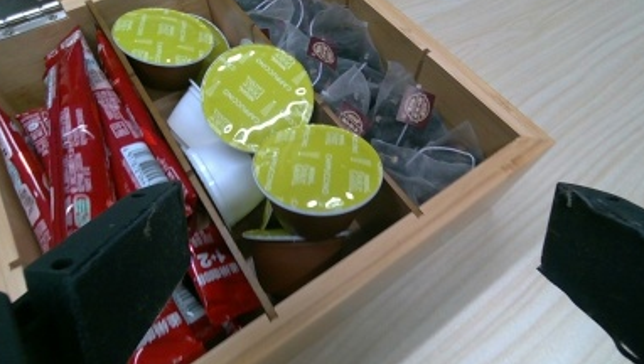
[request] Is point (403, 122) at less than 50cm from the camera? Yes or no?
[reply] yes
[request] Which is closer: point (636, 128), point (344, 184)?
[reply] point (344, 184)
[request] Estimate the real-world distance between point (228, 69) and point (636, 128). Roughly is fine.
[reply] 29cm
[request] Is it the case that point (32, 203) lies farther from the camera than point (474, 356)? Yes or no?
[reply] no
